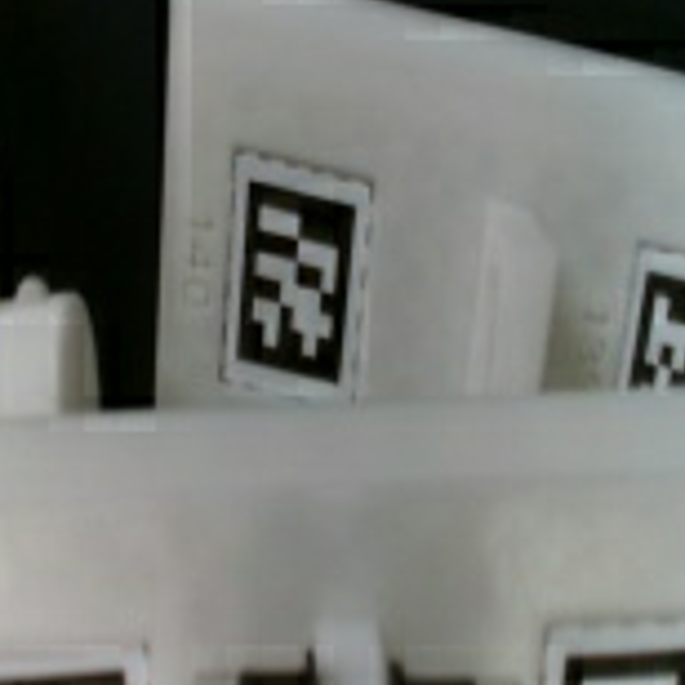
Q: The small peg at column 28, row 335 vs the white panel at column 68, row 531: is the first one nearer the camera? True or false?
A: False
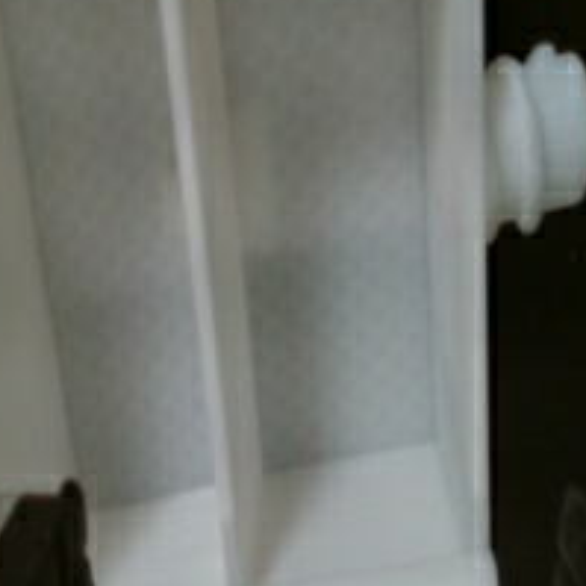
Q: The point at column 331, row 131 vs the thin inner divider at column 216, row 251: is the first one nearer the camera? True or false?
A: False
